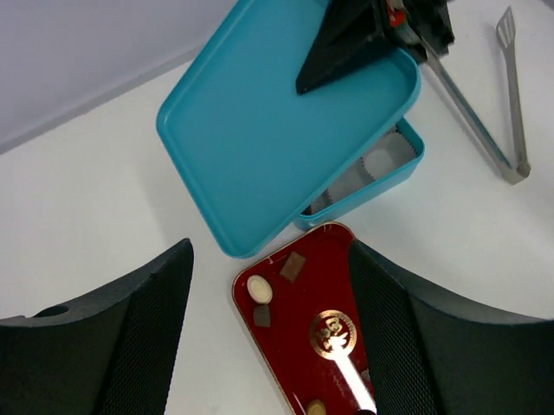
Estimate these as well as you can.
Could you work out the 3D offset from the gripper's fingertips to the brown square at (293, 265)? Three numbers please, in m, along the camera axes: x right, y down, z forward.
(0.022, 0.051, 0.266)
